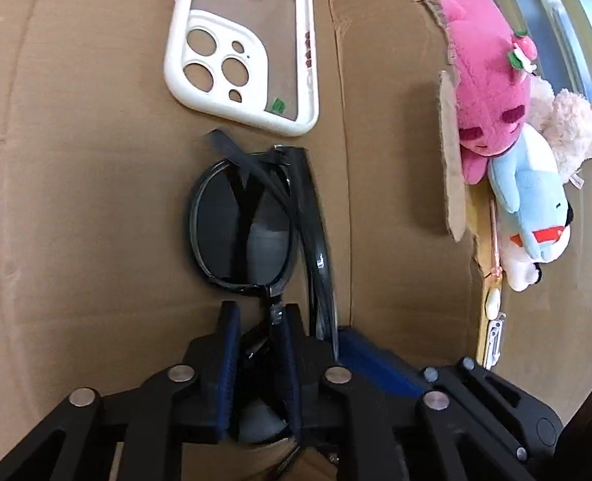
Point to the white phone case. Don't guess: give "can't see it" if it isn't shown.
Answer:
(242,24)
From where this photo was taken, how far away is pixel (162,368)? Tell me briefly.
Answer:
Close to 4.3 inches.
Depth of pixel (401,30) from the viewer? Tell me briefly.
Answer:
Pixel (401,30) sits about 5.7 inches away.
